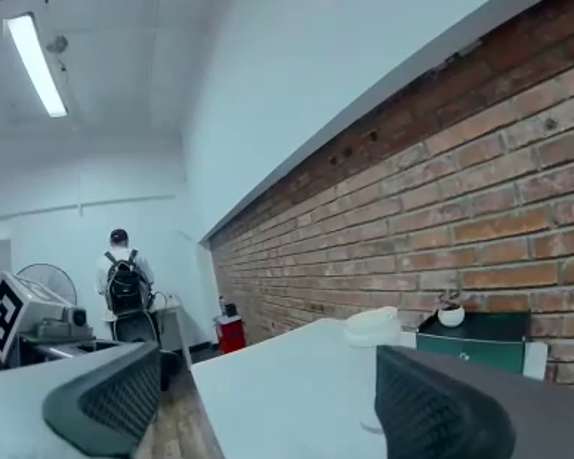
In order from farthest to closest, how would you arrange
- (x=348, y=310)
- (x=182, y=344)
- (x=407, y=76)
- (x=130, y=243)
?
(x=130, y=243), (x=182, y=344), (x=348, y=310), (x=407, y=76)

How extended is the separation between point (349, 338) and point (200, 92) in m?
2.349

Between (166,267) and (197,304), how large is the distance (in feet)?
2.066

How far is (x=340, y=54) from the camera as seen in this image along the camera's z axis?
1.792ft

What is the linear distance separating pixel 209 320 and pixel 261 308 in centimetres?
153.1

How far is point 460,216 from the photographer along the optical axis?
1.597 feet

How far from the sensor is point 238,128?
1.207m

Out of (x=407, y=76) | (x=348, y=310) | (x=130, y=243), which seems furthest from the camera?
(x=130, y=243)

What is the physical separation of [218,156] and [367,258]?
1.325 meters

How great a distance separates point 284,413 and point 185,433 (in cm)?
133.9

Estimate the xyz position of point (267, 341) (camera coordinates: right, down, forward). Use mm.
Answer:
(-70, 423, 788)

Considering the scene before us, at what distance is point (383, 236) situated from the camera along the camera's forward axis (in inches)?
27.12

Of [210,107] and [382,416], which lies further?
[210,107]

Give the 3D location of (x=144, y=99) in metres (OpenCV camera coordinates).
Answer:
(-1.669, -1.573, 2.137)

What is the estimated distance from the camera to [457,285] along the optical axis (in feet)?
1.639

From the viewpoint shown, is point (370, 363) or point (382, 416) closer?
point (382, 416)

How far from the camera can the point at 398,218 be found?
639mm

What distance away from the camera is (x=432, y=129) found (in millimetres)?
513

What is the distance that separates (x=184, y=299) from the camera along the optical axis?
102.19 inches

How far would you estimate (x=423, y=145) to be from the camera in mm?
542

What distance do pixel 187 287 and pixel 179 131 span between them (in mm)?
2307

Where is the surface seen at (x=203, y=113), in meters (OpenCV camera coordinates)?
(-0.753, -1.082, 1.838)
